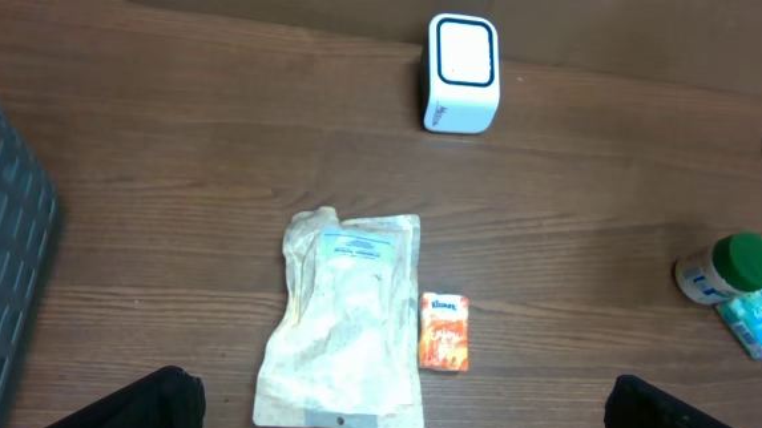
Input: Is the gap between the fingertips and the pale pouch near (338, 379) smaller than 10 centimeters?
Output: No
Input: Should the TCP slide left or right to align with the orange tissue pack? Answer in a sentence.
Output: To reach the orange tissue pack, the hand has to go right.
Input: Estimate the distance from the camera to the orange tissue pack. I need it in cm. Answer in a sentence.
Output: The camera is separated from the orange tissue pack by 44.4 centimeters.
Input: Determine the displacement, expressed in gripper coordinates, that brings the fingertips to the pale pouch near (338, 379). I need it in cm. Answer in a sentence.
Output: The TCP reaches the pale pouch near (338, 379) after a tool-frame translation of 5.8 centimeters to the left, 22.0 centimeters down and 23.2 centimeters forward.
